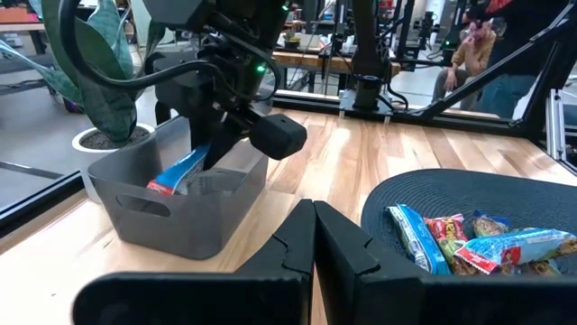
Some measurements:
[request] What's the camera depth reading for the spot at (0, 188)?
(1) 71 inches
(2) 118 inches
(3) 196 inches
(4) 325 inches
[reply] (1) 71 inches
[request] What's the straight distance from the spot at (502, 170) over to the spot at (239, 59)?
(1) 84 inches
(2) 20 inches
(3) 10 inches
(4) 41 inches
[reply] (2) 20 inches
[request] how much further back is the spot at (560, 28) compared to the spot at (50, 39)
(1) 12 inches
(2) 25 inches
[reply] (1) 12 inches
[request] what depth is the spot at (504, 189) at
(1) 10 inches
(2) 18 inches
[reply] (2) 18 inches
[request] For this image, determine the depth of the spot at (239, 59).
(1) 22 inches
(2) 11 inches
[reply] (2) 11 inches
